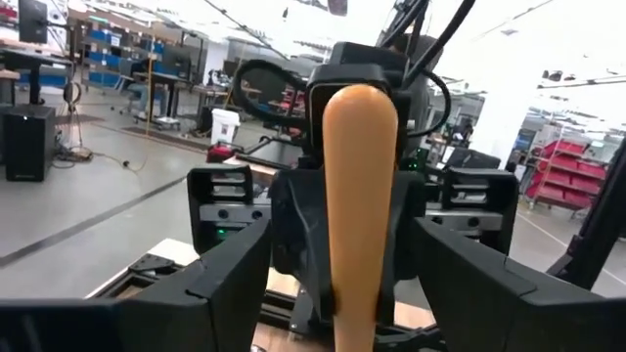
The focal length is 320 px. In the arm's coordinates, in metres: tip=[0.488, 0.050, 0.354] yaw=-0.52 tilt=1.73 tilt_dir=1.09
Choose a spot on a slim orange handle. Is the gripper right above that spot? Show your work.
Slim orange handle: pixel (359, 126)
Where the gripper would land: (332, 279)
Error right in the picture ≈ -0.007 m, after correcting for the viewing angle (in raw pixels, the point is right of the landing spot)
Error up in the picture ≈ -0.024 m, after correcting for the viewing angle (in raw pixels, the point is above the landing spot)
Picture right, in the arm's axes = (cos(yaw), sin(yaw)) = (cos(-0.52), sin(-0.52)) = (0.868, -0.497)
Picture up, in the arm's axes = (-sin(yaw), cos(yaw)) = (0.497, 0.868)
Move = error right × picture right + error up × picture up = -0.007 × (0.868, -0.497) + (-0.024) × (0.497, 0.868) = (-0.018, -0.017) m
Goal = tip + move = (0.488, 0.050) + (-0.018, -0.017) = (0.470, 0.033) m
Length of the move = √((-0.018)² + (-0.017)²) = 0.025 m
Lined up (within 0.02 m)? 0.025 ≥ 0.02, so no
